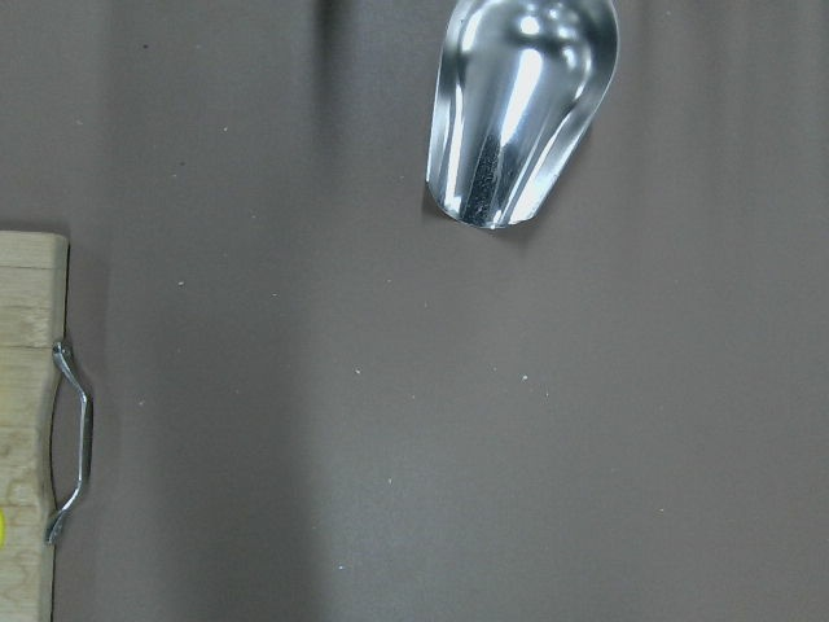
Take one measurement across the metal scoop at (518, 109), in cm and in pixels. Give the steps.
Real size ≈ 9.2 cm
Opposite edges: (434, 98), (591, 120)
Size in pixels = √((591 - 434)² + (120 - 98)²) = 159 px
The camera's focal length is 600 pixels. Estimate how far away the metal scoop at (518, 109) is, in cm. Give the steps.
Depth = focal length · real size / size in pixels = 600 · 9.2 / 159 = 34.7 cm
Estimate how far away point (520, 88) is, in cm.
34.2
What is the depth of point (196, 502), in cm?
35.7
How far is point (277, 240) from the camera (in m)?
0.361
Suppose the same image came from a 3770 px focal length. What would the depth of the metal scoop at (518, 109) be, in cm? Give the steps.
Depth = focal length · real size / size in pixels = 3770 · 9.2 / 159 = 218.1 cm
